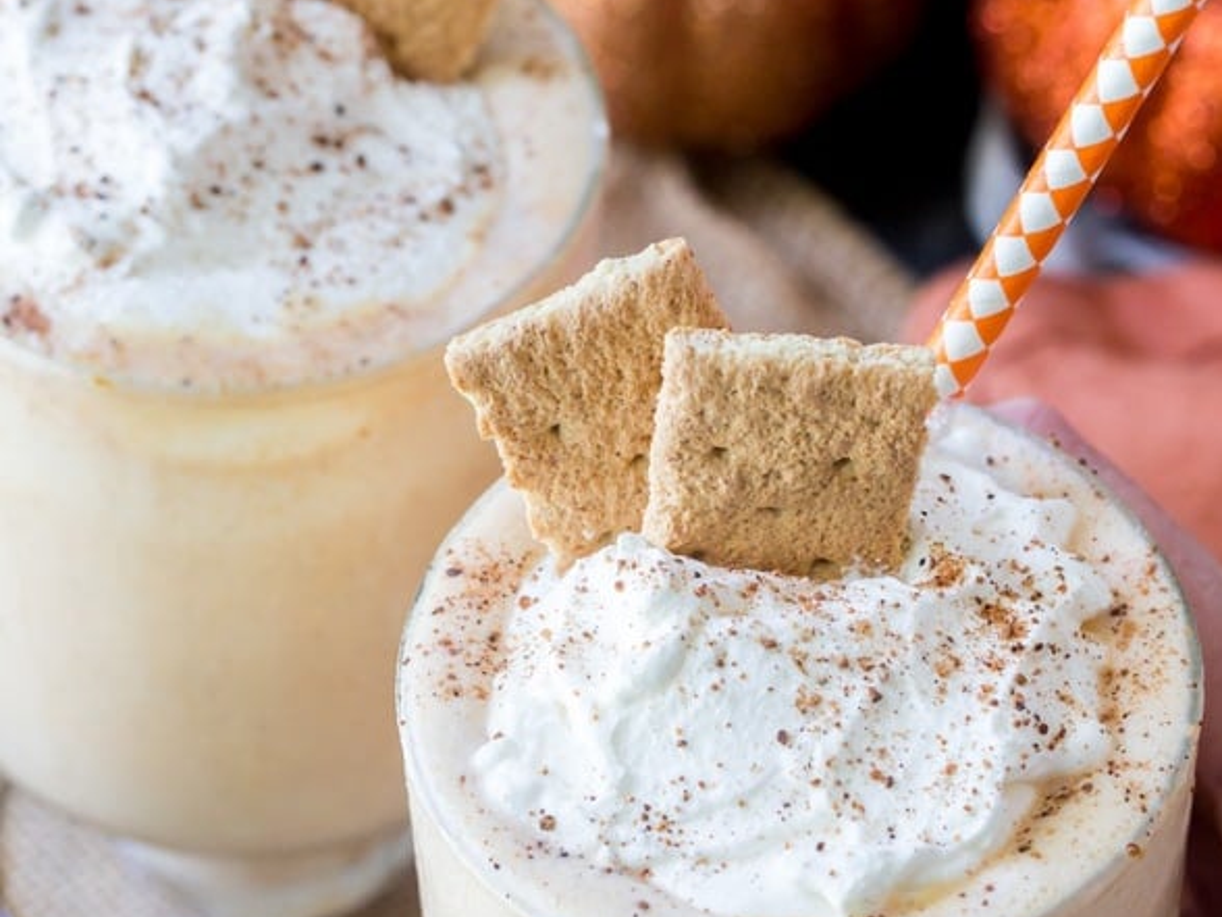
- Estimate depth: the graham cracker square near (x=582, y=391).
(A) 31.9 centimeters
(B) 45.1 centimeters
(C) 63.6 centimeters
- B
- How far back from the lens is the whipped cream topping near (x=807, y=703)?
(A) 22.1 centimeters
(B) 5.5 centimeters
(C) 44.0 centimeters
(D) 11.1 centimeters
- C
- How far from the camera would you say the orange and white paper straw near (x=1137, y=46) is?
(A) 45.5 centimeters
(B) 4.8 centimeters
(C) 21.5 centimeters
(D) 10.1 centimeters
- A
